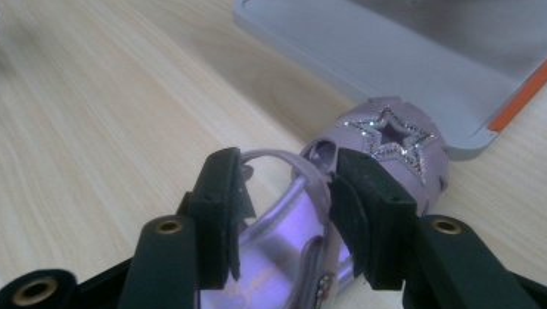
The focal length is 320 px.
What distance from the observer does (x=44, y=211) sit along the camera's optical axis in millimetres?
186

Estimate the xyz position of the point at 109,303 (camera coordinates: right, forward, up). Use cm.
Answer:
(-3.2, 6.2, -3.0)

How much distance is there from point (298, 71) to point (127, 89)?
135 millimetres

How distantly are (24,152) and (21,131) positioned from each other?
0.021 meters

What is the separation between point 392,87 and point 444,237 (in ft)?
0.597

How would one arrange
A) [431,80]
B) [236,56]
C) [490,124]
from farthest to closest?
[236,56]
[431,80]
[490,124]

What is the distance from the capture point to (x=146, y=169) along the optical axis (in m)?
0.202

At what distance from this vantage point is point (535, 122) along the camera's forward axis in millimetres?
220

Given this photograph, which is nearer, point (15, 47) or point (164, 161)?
point (164, 161)

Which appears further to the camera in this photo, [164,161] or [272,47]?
[272,47]

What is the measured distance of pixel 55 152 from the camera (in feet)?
0.692

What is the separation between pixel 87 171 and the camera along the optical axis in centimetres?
20.2

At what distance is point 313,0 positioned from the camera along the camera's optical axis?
0.975 ft

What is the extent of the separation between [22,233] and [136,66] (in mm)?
147

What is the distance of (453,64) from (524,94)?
0.062 meters

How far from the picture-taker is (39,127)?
223 mm

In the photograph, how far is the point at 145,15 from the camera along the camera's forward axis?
0.302m

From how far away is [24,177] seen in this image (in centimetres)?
19.9

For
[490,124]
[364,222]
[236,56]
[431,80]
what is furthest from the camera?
[236,56]

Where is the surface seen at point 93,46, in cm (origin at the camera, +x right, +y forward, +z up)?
(-16.1, 27.6, 9.7)

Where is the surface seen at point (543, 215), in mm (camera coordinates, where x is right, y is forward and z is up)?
(148, 183, -34)

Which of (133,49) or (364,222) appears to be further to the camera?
(133,49)

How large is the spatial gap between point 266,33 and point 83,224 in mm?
199
